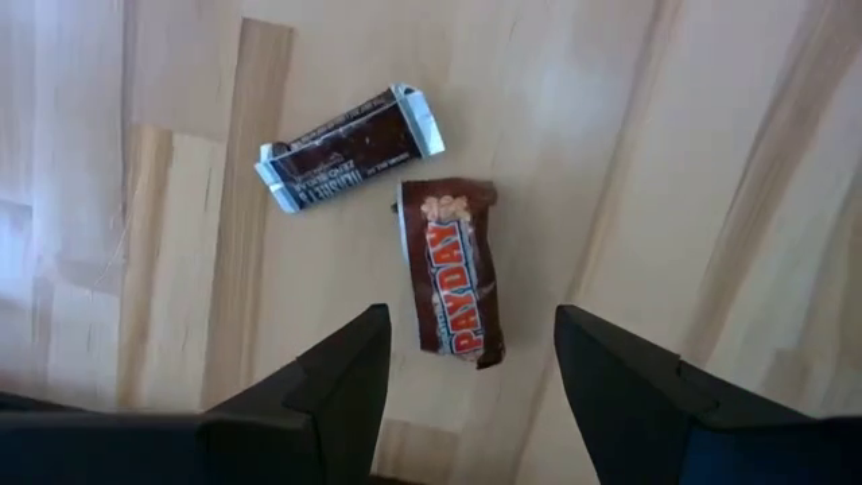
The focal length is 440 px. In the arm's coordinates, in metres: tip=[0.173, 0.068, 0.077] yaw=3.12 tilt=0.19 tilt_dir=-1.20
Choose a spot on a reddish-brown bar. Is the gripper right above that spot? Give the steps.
Reddish-brown bar: at (458, 291)
Where the gripper would land: (473, 267)
Offset right in the image ~ -0.006 m
Offset up in the image ~ -0.010 m
Image right, in the arm's axes = (cos(yaw), sin(yaw)) = (cos(3.12), sin(3.12)) = (-1.000, 0.022)
Image up, in the arm's axes = (-sin(yaw), cos(yaw)) = (-0.022, -1.000)
Move = offset right * image right + offset up * image up = -0.006 * (-1.000, 0.022) + (-0.010) * (-0.022, -1.000) = (0.006, 0.010) m
Goal = tip + move = (0.173, 0.068) + (0.006, 0.010) = (0.179, 0.078) m
Distance to move = sqrt(0.006**2 + 0.010**2) = 0.012 m
Lined up (within 0.02 m)? 0.012 < 0.02, so yes
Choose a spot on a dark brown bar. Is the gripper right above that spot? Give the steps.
Dark brown bar: at (353, 148)
Where the gripper would land: (473, 267)
Offset right in the image ~ -0.048 m
Offset up in the image ~ 0.046 m
Image right, in the arm's axes = (cos(yaw), sin(yaw)) = (cos(3.12), sin(3.12)) = (-1.000, 0.022)
Image up, in the arm's axes = (-sin(yaw), cos(yaw)) = (-0.022, -1.000)
Move = offset right * image right + offset up * image up = -0.048 * (-1.000, 0.022) + 0.046 * (-0.022, -1.000) = (0.047, -0.047) m
Goal = tip + move = (0.173, 0.068) + (0.047, -0.047) = (0.220, 0.021) m
Distance to move = sqrt(0.047**2 + (-0.047)**2) = 0.066 m
Lined up (within 0.02 m)? 0.066 >= 0.02, so no
